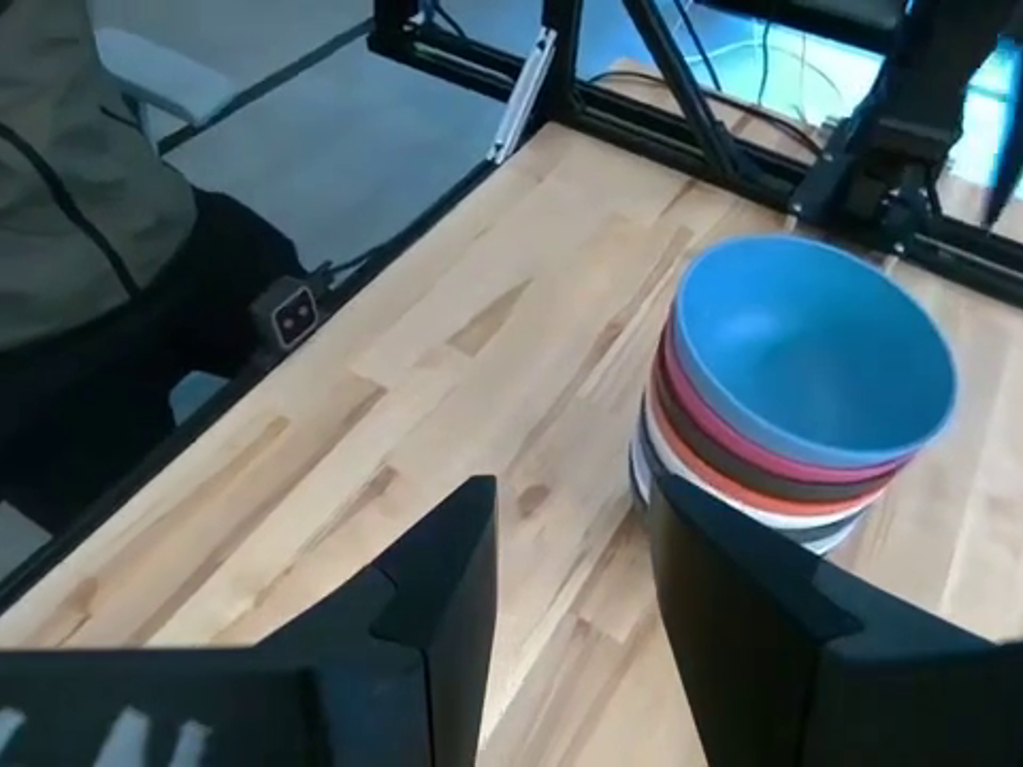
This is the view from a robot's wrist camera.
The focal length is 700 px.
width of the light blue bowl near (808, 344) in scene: 148 mm
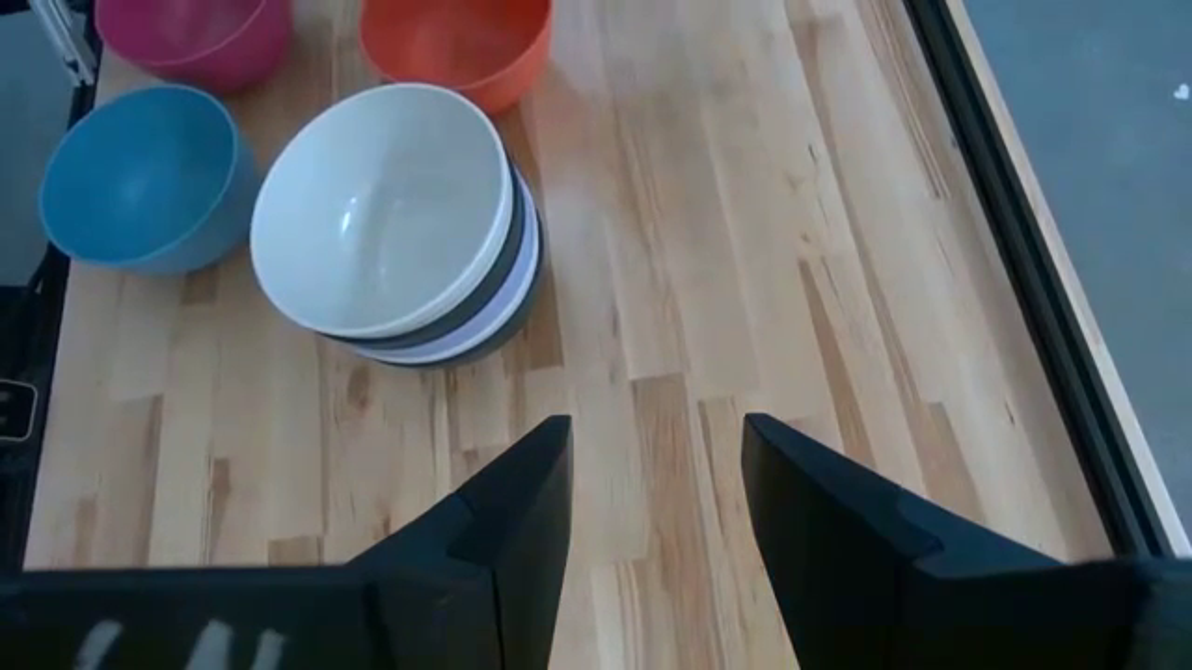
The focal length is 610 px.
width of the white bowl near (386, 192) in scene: 147 mm
